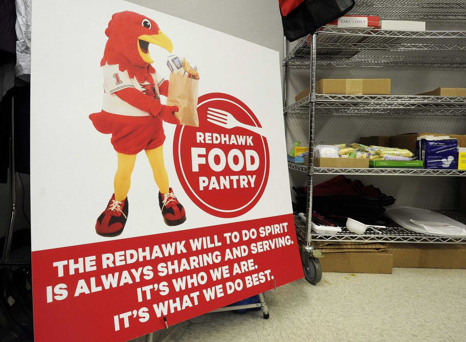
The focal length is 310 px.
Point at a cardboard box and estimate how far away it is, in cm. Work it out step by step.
Location: (353, 86)
Edge pixels: (315, 86), (390, 86)
Size in the image = 390 - 315 = 75 px
Physical size ≈ 35.0 cm
Distance = focal length × physical size / size in the image = 310 × 35.0 / 75 = 144.7 cm
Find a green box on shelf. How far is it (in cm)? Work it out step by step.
Location: (397, 164)
Edge pixels: (369, 164), (423, 165)
Size in the image = √((423 - 369)² + (165 - 164)²) = 54 px
Physical size ≈ 25.7 cm
Distance = focal length × physical size / size in the image = 310 × 25.7 / 54 = 147.5 cm
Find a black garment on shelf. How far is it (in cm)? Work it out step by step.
Location: (346, 201)
Edge pixels: (296, 196), (393, 203)
Size in the image = √((393 - 296)² + (203 - 196)²) = 97 px
Physical size ≈ 51.8 cm
Distance = focal length × physical size / size in the image = 310 × 51.8 / 97 = 165.5 cm
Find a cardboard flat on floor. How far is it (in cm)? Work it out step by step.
Location: (358, 262)
Edge pixels: (321, 263), (393, 261)
Size in the image = √((393 - 321)² + (263 - 261)²) = 72 px
Physical size ≈ 34.7 cm
Distance = focal length × physical size / size in the image = 310 × 34.7 / 72 = 149.4 cm
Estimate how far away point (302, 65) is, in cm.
185.6
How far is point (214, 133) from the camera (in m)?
1.113
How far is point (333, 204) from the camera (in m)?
1.668
